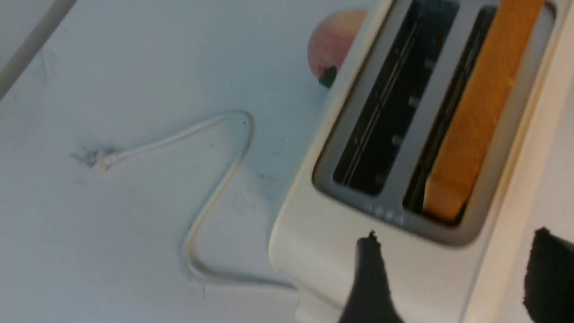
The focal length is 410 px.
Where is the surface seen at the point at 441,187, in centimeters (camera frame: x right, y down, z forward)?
(7.7, 1.0, 21.5)

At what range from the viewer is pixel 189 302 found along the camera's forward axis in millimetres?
429

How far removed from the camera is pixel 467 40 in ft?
0.82

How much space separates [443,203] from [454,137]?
3.7 centimetres

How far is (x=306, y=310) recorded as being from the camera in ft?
1.25

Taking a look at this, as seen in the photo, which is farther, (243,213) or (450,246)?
(243,213)

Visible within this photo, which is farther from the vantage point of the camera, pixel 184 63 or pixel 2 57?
pixel 2 57

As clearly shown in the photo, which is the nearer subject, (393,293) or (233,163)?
(393,293)

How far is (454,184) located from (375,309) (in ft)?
0.48

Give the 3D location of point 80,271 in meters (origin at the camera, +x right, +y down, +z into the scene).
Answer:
(-0.263, 0.125, 0.500)

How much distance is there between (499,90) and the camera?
0.732 ft

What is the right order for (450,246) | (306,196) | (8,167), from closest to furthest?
(450,246) → (306,196) → (8,167)

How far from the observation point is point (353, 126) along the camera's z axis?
0.25m

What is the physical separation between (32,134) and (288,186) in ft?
1.86

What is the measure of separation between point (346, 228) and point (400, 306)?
0.158 feet

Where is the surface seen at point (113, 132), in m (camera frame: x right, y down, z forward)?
(-0.256, -0.051, 0.574)

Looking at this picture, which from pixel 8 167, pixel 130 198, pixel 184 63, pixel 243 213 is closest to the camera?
pixel 243 213

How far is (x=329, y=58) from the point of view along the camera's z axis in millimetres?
412

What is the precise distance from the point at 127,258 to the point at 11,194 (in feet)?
0.85

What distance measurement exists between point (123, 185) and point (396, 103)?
15.64 inches

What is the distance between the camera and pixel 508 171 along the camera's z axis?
0.21m

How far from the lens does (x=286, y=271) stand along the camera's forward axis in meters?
0.25

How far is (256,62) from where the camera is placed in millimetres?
531
